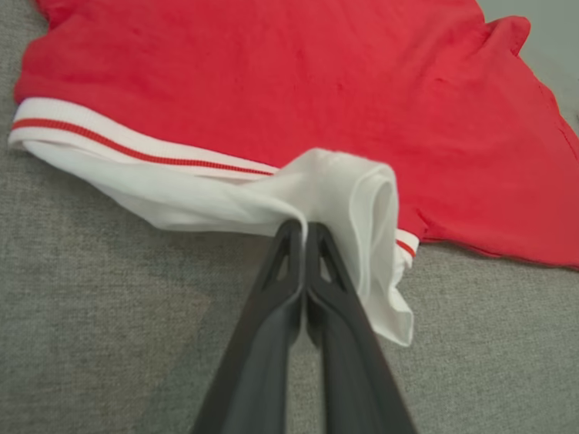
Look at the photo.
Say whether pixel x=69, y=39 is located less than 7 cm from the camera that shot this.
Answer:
no
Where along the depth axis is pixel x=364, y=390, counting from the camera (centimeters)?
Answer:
around 6.1 cm
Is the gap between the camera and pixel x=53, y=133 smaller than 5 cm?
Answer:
no
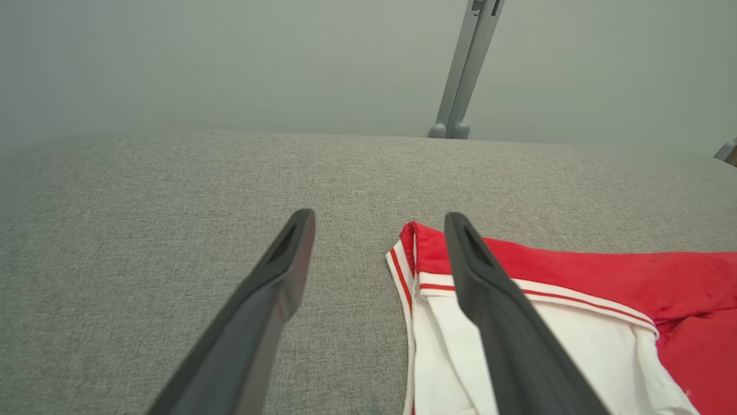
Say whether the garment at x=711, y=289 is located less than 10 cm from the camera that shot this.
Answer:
no
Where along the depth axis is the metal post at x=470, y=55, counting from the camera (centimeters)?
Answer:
around 54.5 cm
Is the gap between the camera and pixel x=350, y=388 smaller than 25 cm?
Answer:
yes
